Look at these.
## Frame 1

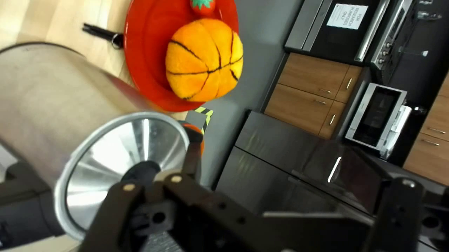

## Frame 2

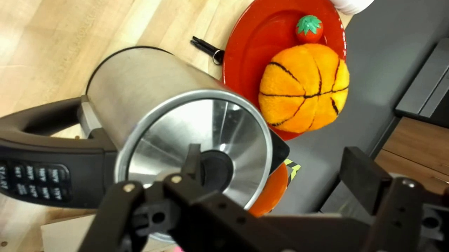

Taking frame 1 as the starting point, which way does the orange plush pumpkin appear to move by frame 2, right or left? right
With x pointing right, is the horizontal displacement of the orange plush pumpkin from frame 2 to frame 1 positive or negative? negative
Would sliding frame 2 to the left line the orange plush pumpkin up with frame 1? yes
